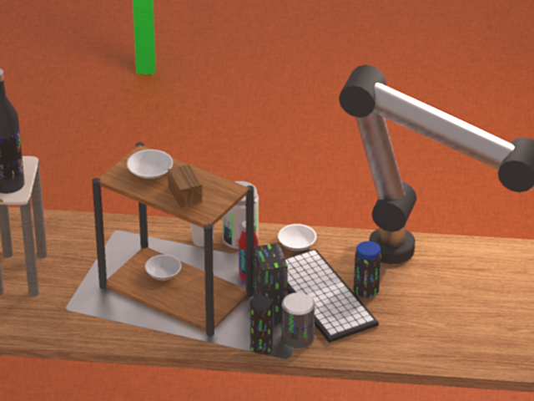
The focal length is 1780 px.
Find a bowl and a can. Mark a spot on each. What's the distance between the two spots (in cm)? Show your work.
Bowl: pixel (149, 164), depth ≈ 403.2 cm
Can: pixel (298, 321), depth ≈ 395.1 cm
Difference in the image plane ≈ 48.5 cm
Depth difference = 403.2 − 395.1 = 8.1 cm
Total distance = √(difference in the image plane² + depth difference²) = √(48.5² + 8.1²) = 49.2 cm
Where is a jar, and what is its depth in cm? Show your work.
Pixel: (367, 269)
Edge pixels: (366, 297), (368, 241)
Apparent size = √((368 − 366)² + (297 − 241)²) = 56 px
Actual size ≈ 13.5 cm
Depth = focal length × actual size / apparent size = 1780 × 13.5 / 56 = 429.1 cm
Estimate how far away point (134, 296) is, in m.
4.13
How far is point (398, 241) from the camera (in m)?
4.24
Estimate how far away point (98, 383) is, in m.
5.12
